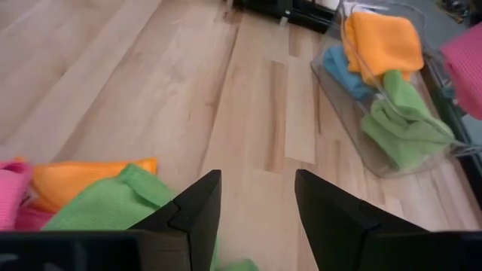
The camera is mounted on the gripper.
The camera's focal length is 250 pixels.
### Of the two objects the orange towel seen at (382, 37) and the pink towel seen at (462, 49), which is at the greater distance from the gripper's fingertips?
The orange towel

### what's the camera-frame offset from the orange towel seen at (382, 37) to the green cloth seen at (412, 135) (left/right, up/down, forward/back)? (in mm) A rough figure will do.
Right: 6 millimeters; down: 145 millimeters; back: 54 millimeters

